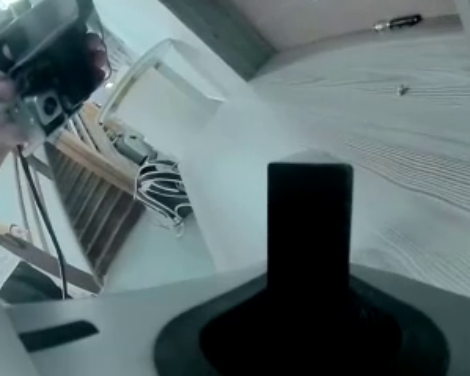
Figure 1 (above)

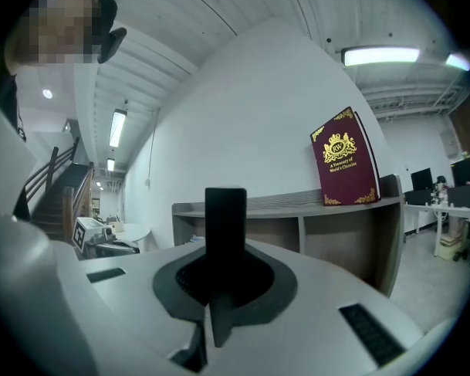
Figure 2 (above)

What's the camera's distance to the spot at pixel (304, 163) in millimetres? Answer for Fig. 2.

around 371 millimeters

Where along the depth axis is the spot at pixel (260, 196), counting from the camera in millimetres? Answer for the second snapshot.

around 456 millimeters

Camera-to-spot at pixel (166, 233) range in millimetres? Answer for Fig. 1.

around 1961 millimeters

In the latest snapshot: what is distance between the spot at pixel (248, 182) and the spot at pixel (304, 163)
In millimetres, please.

around 230 millimeters

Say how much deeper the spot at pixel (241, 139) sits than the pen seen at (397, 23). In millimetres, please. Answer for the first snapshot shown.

around 230 millimeters

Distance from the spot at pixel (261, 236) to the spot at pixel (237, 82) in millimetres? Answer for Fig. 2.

around 856 millimeters

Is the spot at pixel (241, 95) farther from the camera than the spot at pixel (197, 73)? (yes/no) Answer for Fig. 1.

no

